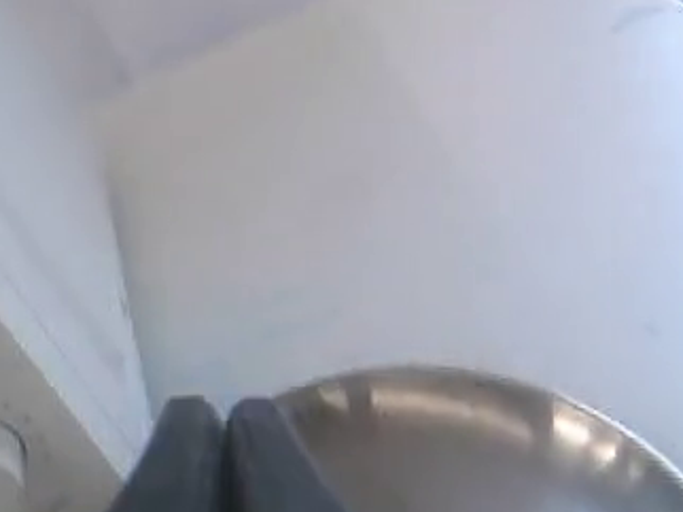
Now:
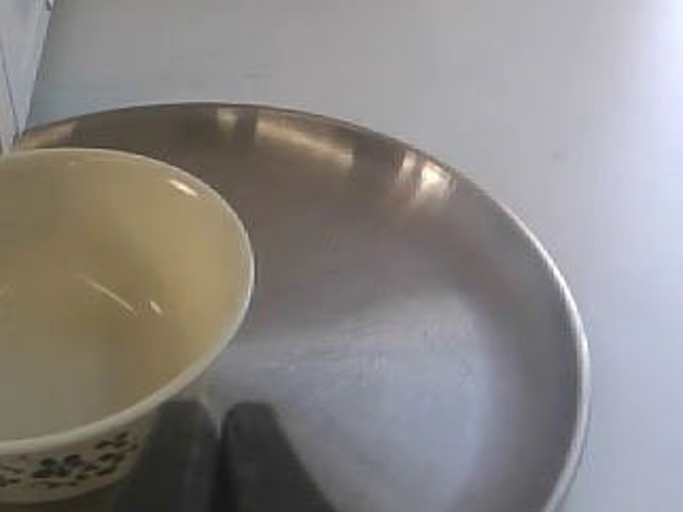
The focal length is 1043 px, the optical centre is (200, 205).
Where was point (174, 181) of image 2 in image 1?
out of view
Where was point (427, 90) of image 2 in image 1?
[510, 278]
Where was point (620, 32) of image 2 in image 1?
[667, 140]
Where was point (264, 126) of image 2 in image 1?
[379, 398]
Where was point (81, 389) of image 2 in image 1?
out of view
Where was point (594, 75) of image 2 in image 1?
[662, 205]
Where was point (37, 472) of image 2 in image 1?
out of view
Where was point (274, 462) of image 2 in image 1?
on the gripper
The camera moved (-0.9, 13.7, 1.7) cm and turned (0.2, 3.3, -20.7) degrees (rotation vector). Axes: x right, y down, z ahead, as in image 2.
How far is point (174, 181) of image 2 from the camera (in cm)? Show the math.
In image 1: out of view, so can't triangulate
Depth ≈ 34.8 cm
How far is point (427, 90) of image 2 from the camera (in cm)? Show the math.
In image 1: (510, 278)
Lens distortion: small
Corrected for the turn = (510, 278) rotated by (-0.2, -3.3, 20.7) degrees = (402, 373)
Parallax in y = 373 − 90 = 283 px
Pixels from centre = 373 − 205 = 168 px
Depth = (focal length × move down − pixels from centre × move ahead) / parallax = (1043 × 13.7 − 168 × 1.7) / 283 = (14289.1 − 285.6) / 283 = 14003.5 / 283 = 49.5 cm
